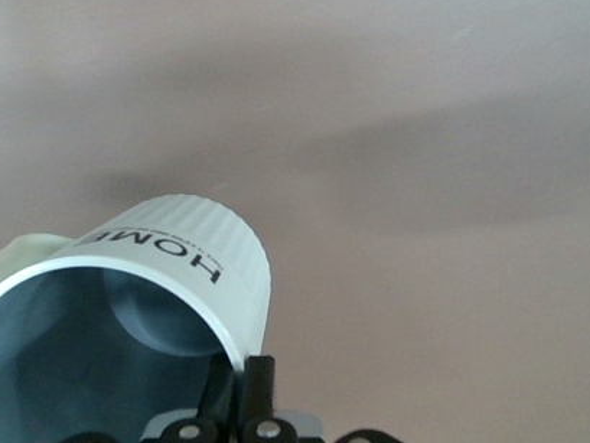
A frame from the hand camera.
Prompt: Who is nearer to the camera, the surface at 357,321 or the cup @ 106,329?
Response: cup @ 106,329

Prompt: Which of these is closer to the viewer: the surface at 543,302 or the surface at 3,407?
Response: surface at 3,407

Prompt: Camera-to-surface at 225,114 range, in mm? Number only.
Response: 370

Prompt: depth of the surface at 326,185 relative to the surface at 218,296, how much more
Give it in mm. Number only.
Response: 231

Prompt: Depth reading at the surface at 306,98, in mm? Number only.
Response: 361

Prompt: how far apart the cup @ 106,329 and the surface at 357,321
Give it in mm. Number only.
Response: 236

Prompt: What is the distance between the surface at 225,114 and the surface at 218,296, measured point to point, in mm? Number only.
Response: 239

